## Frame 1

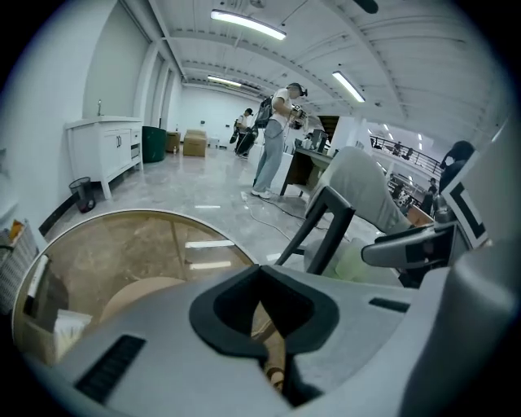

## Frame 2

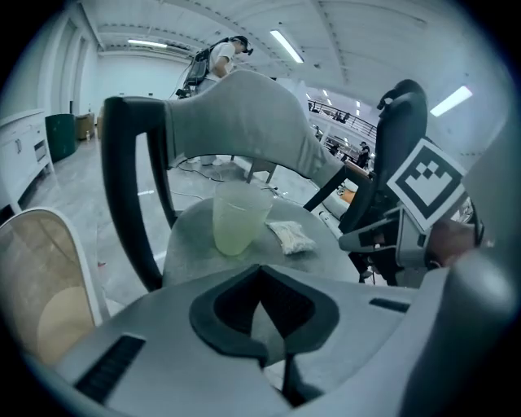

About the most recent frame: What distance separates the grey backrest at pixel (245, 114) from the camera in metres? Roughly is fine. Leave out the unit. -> 0.31
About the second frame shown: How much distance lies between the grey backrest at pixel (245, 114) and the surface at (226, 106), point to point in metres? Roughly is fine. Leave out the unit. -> 0.07
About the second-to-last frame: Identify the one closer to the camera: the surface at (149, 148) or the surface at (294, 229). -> surface at (294, 229)
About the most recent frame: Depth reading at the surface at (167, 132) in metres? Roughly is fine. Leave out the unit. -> 0.14
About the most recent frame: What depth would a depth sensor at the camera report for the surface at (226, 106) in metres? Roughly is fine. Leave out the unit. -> 0.26
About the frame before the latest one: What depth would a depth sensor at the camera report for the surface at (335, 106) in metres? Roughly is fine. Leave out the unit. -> 3.30
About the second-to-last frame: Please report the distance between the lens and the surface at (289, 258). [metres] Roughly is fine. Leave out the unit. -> 0.83
